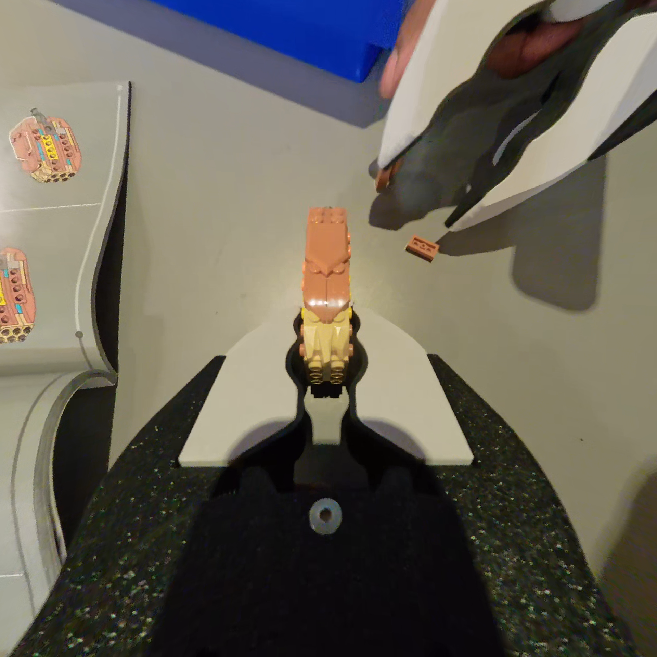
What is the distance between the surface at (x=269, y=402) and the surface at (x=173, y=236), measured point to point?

Roughly 12.9 centimeters in a straight line.

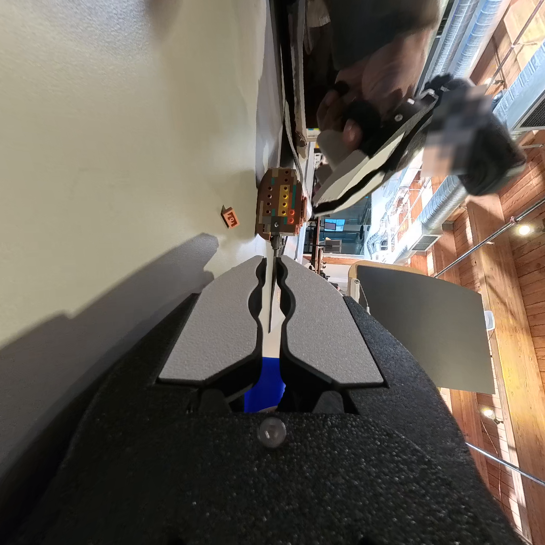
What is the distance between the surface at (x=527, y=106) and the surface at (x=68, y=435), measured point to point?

Roughly 344.5 centimeters in a straight line.

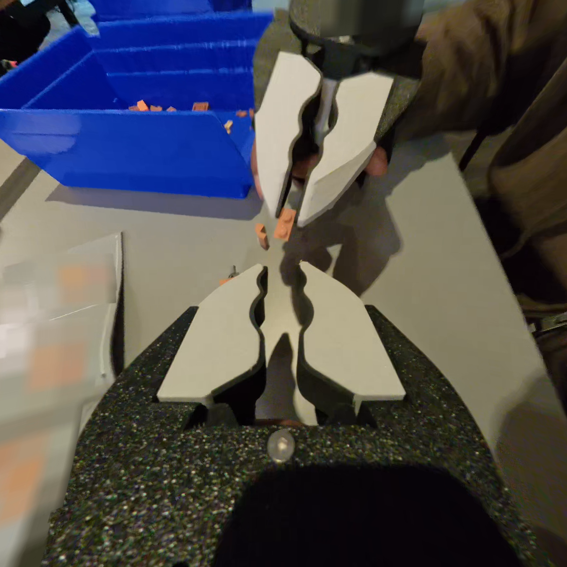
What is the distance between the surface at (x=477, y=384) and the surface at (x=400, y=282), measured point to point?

Roughly 9.4 centimeters in a straight line.

